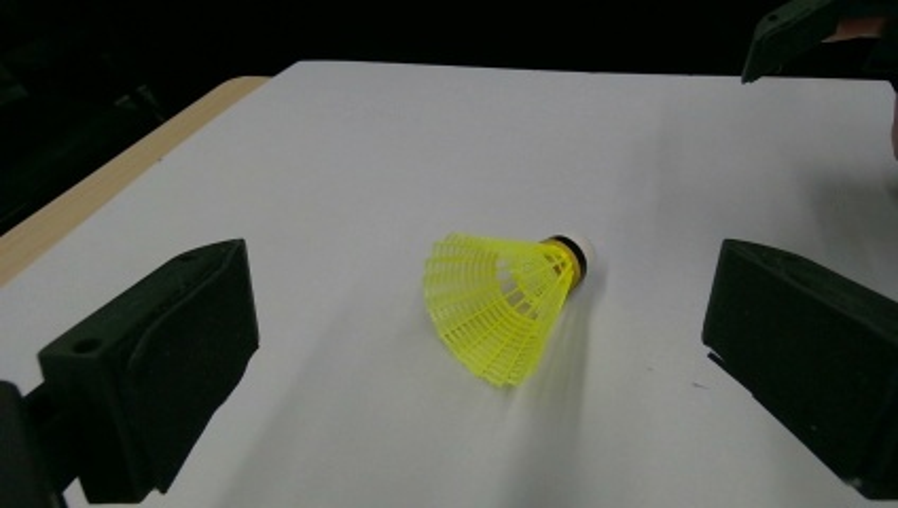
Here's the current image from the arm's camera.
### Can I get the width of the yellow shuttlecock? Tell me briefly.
About 59 millimeters across.

